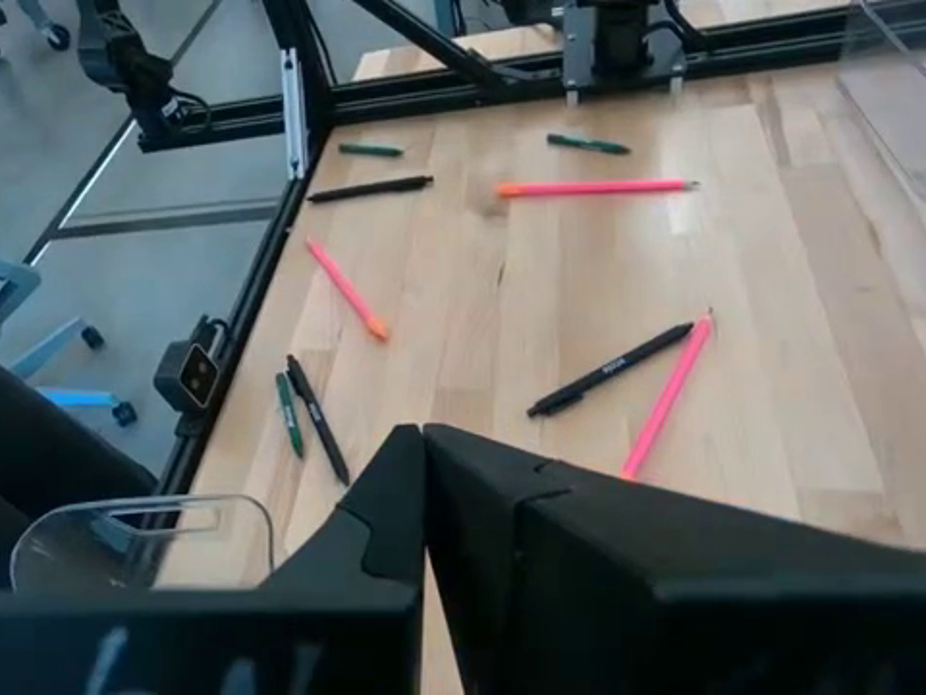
How far from the tips of my gripper is the black pen at [299, 383]? Answer: 433 mm.
What is the distance that the fingertips are from the pink pencil at [703, 329]? Answer: 432 mm.
